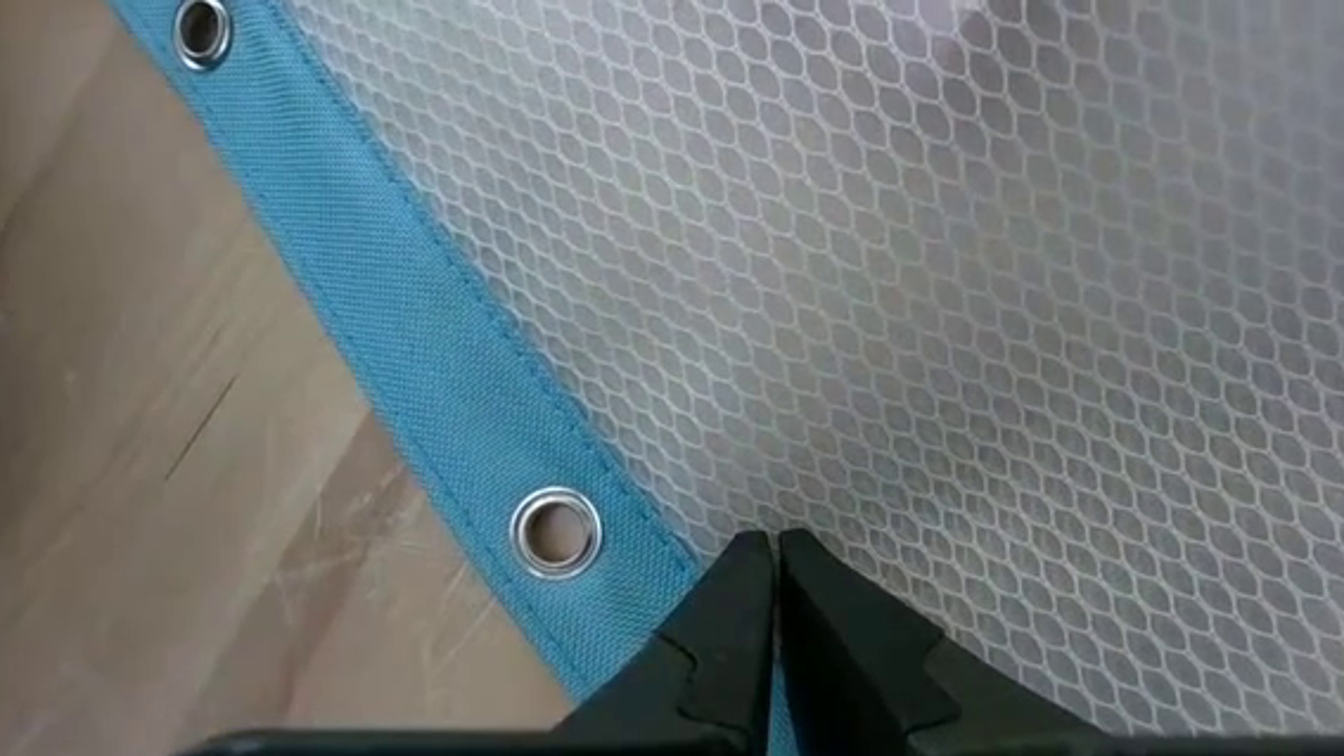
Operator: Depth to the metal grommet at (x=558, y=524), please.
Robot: Roughly 11.3 cm.
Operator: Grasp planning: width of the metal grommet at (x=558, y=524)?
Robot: Roughly 1.3 cm.
